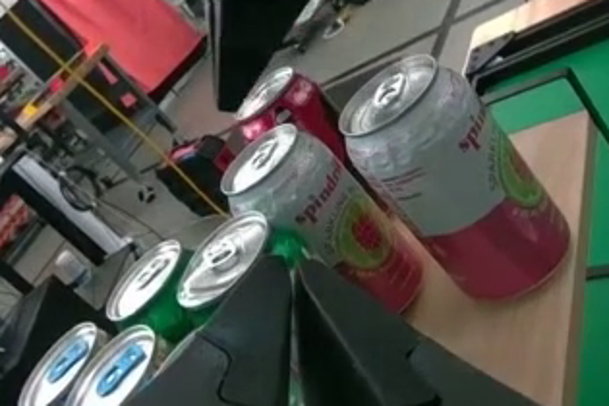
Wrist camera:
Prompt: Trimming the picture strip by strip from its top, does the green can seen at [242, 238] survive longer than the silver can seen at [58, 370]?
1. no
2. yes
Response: 1

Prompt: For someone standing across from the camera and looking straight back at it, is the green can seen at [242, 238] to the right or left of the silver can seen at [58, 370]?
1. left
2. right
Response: 1

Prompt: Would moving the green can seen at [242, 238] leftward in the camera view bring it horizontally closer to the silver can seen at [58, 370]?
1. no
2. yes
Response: 2

